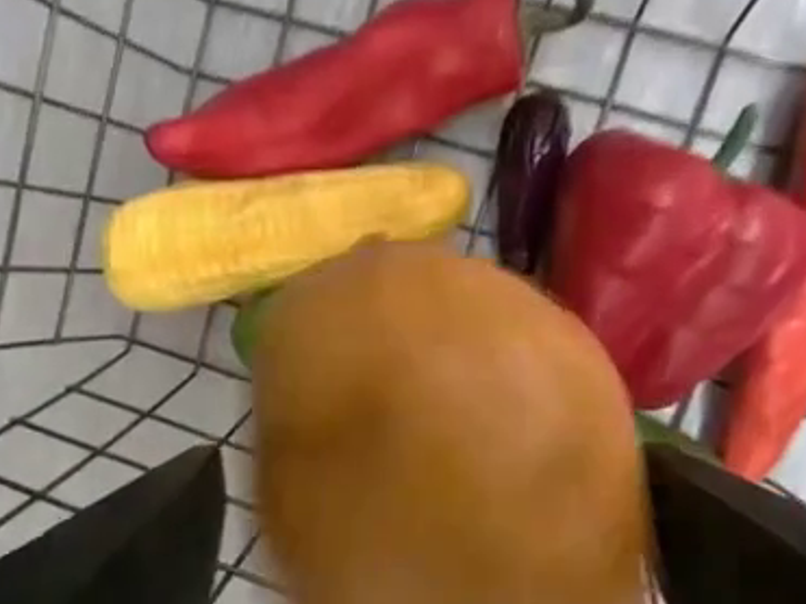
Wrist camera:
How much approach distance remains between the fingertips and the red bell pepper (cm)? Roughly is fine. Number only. 8
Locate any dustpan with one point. no dustpan in this image
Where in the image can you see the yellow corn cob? x=281, y=233
